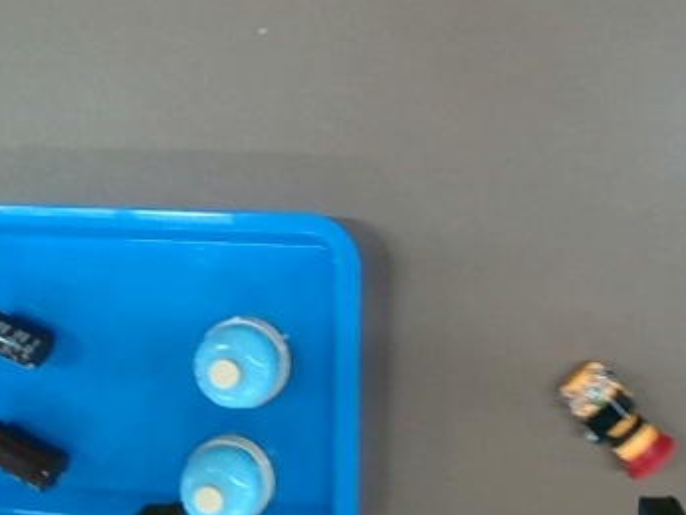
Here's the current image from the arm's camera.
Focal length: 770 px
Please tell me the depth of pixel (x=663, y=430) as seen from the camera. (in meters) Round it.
0.50m.
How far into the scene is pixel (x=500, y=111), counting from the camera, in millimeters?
512mm.
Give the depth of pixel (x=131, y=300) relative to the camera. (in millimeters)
596mm.
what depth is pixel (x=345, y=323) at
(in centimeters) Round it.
52cm.
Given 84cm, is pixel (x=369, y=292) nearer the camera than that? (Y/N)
Y.
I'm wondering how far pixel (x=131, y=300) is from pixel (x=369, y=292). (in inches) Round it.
7in.
